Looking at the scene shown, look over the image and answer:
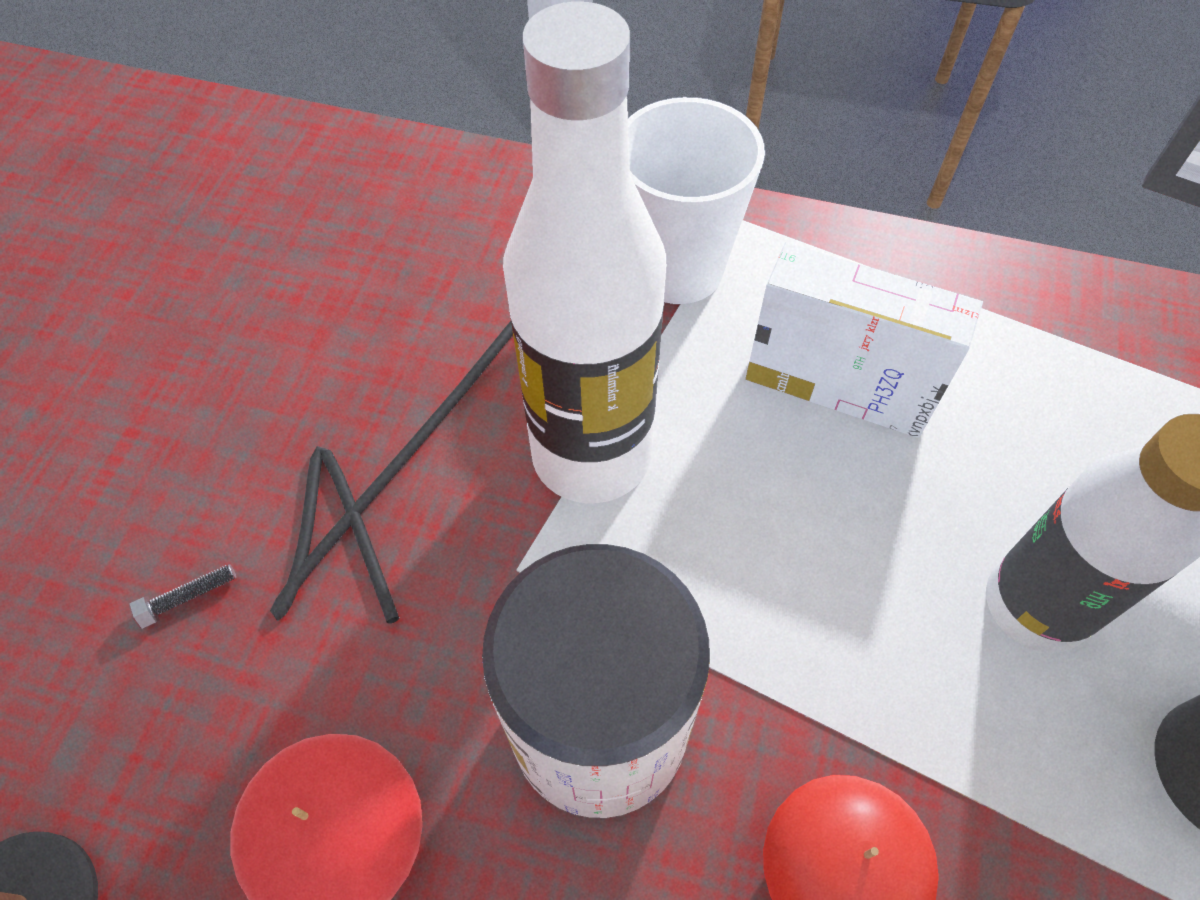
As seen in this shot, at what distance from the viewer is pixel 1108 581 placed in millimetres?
337

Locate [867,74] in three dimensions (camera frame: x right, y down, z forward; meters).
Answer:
(0.589, -0.826, 2.019)

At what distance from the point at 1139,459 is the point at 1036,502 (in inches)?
5.23

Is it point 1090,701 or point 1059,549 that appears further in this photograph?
point 1090,701

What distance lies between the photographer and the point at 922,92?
78.26 inches

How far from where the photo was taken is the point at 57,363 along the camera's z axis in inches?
19.24

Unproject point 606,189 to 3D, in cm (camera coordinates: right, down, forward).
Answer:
(0.2, -8.2, 28.9)

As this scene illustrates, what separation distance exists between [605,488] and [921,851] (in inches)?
7.78

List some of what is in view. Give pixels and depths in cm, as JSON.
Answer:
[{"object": "cup", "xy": [694, 166], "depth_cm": 48.5}, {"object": "box", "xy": [859, 339], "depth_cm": 41.6}]

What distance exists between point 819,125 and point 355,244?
163.6 centimetres

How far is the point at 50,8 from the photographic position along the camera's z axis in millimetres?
2170

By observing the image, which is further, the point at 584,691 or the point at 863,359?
the point at 863,359

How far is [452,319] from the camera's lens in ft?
1.642

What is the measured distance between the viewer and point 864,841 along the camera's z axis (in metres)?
0.313

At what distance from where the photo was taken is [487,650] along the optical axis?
0.972 ft

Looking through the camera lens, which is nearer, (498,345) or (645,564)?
(645,564)

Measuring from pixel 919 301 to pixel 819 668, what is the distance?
167 millimetres

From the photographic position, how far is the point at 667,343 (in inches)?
19.25
